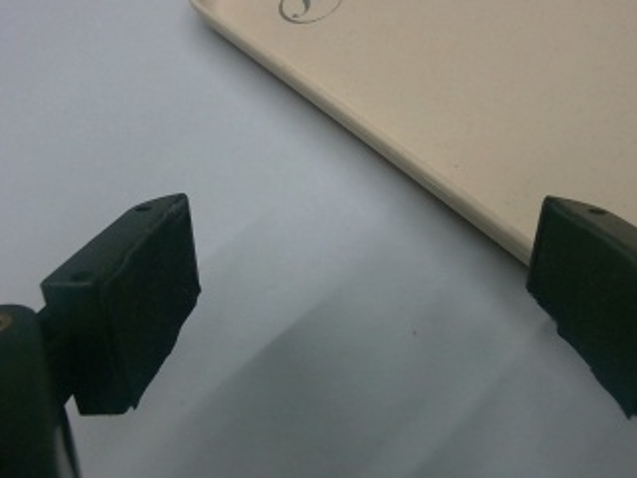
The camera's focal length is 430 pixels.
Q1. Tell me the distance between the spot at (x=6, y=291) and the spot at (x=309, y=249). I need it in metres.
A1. 0.100

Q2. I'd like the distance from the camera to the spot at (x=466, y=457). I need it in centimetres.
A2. 9.9

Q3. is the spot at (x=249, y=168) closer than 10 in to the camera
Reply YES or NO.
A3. YES

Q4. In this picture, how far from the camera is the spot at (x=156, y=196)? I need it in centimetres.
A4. 15.5

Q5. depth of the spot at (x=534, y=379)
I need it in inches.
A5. 4.1

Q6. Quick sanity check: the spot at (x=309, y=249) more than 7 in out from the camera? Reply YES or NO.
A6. NO

